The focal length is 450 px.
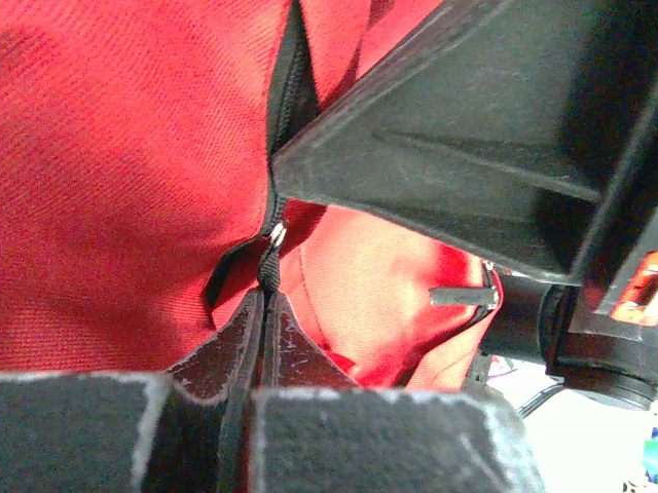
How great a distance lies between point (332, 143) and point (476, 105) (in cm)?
3.4

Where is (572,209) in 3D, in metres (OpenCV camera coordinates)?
(0.053, -0.008, 0.102)

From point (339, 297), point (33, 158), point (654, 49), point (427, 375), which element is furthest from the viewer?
point (427, 375)

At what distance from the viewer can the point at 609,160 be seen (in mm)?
88

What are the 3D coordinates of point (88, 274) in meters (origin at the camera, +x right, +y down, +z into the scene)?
(-0.069, 0.008, 0.121)

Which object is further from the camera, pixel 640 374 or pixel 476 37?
pixel 640 374

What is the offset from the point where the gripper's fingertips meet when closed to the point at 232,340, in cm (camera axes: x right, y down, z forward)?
(-0.1, 0.2, -5.2)

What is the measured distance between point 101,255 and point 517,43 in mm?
113

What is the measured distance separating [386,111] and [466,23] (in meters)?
0.025

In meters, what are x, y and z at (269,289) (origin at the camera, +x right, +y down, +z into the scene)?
(-0.019, 0.014, 0.142)

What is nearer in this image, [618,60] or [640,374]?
[618,60]

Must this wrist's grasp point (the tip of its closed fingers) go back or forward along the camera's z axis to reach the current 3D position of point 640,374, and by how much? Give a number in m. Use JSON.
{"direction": "forward", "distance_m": 0.104}

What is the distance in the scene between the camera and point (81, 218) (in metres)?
0.112

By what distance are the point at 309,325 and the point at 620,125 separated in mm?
174

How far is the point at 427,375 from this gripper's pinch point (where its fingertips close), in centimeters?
19.6

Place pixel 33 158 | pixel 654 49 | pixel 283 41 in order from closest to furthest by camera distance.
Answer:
pixel 654 49, pixel 33 158, pixel 283 41

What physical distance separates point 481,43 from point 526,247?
46 mm

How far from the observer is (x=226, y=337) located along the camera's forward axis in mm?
98

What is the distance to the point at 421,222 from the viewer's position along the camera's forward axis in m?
0.114

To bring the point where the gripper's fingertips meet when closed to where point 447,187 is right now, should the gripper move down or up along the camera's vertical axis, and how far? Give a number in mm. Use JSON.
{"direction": "up", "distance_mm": 33}

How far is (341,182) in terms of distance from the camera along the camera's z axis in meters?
0.118

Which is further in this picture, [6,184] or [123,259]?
[123,259]

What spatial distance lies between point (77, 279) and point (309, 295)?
127 mm

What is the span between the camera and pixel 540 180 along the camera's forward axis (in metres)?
0.093

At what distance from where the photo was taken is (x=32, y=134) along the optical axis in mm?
95

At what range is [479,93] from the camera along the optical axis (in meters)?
0.094

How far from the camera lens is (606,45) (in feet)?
0.269
